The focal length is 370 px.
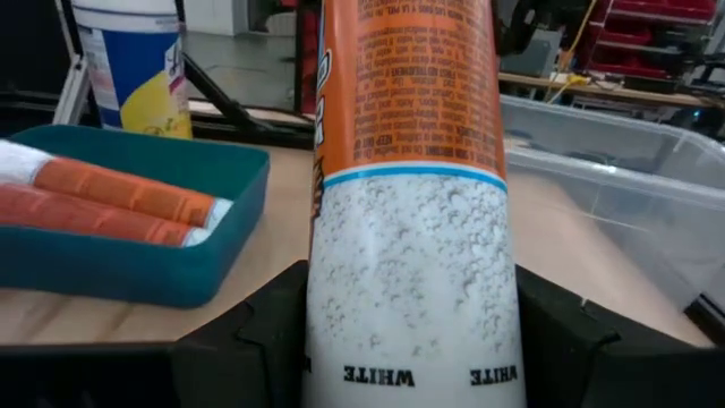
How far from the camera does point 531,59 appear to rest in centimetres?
202.2

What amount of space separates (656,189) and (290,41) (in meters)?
2.811

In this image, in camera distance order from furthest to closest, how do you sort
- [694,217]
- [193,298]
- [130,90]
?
1. [130,90]
2. [193,298]
3. [694,217]

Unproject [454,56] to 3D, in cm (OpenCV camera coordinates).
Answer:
(1.9, -3.2, 7.8)

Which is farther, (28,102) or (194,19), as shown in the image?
(194,19)

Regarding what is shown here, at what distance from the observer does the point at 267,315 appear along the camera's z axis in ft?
0.220

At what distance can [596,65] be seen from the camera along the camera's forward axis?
11.901 feet

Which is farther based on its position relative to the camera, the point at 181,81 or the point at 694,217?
the point at 181,81

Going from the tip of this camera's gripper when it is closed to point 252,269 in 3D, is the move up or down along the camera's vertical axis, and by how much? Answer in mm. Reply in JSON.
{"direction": "down", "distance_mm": 39}

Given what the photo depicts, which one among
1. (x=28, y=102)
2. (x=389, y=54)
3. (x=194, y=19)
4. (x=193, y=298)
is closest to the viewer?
(x=389, y=54)

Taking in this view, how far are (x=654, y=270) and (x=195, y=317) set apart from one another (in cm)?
35.0

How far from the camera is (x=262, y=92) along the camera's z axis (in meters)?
3.363

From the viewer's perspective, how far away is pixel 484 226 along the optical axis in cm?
7.2

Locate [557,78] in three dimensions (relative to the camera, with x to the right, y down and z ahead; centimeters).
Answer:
(109.5, -72.9, 205.4)

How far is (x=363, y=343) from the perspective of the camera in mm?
66

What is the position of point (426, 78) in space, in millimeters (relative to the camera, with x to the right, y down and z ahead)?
(13, -27, 75)

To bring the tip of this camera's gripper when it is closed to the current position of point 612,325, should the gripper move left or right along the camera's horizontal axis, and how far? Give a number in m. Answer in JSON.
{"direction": "right", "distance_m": 0.032}

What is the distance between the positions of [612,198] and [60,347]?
288 millimetres

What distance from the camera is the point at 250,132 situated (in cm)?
57.9

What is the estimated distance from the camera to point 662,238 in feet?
0.818

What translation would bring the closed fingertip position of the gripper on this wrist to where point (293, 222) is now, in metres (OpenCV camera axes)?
(-0.090, -0.001, 0.302)

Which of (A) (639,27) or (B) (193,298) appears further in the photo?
(A) (639,27)

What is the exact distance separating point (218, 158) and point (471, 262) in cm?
40.1

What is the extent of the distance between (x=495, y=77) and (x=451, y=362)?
0.065 m

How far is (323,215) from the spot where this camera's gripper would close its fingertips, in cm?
4.0

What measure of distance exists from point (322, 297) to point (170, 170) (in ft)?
1.377

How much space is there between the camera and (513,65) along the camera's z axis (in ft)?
6.766
